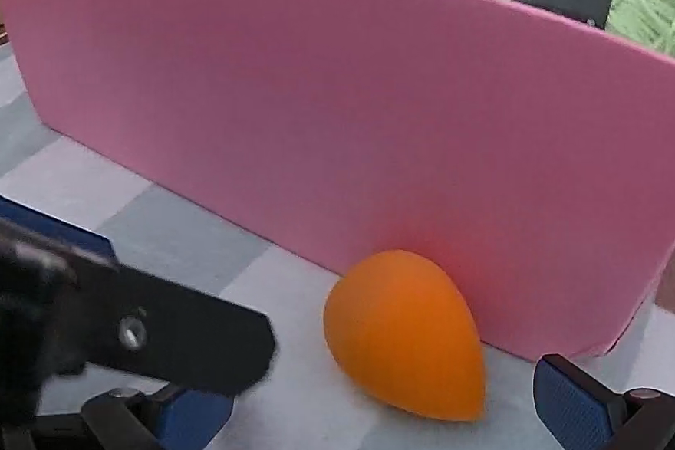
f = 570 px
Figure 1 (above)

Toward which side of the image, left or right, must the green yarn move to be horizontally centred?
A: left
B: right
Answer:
A
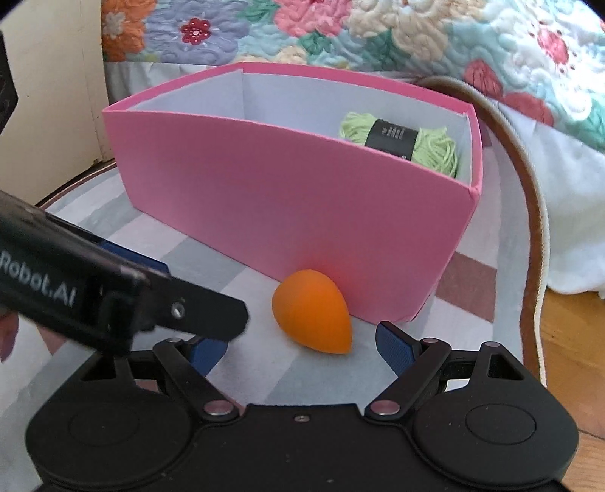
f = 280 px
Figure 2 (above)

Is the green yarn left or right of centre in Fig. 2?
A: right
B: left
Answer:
A
